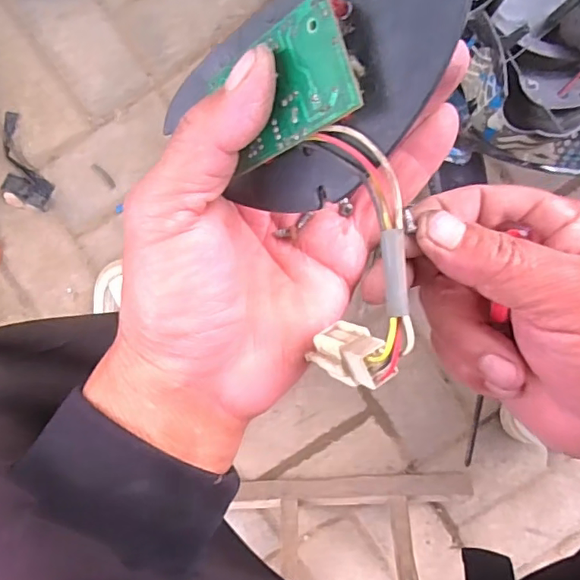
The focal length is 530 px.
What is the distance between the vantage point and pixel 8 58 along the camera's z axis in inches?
25.67

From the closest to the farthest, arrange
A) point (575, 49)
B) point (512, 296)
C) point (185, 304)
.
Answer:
point (185, 304) < point (512, 296) < point (575, 49)

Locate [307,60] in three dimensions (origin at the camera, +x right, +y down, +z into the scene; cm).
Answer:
(0.5, -7.0, 16.0)

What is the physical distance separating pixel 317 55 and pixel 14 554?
178mm

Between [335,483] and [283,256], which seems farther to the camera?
[335,483]

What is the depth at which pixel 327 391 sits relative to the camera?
70.4 cm

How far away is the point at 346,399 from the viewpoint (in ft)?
2.306

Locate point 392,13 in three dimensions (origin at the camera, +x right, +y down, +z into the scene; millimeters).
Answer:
(30, -81, 154)

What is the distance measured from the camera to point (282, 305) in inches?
7.93

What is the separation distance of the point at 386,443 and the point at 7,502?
592 millimetres

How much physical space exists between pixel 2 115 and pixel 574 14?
0.637 meters

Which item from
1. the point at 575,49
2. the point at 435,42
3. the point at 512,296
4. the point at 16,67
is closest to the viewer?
the point at 435,42

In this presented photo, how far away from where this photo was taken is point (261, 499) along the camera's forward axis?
0.703 meters

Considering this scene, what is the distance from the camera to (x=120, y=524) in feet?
0.582

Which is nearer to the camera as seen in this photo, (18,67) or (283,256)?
(283,256)

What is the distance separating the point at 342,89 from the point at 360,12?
2.7cm

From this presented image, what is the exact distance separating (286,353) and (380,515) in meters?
0.602

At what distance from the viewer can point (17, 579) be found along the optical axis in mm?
161

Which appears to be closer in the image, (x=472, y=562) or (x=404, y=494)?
(x=472, y=562)

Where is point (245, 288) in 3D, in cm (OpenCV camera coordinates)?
(-1.7, -0.1, 20.1)

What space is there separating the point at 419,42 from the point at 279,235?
9.1 cm

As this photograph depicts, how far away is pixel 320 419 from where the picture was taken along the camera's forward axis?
27.70 inches

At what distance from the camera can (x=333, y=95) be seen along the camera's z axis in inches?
6.20
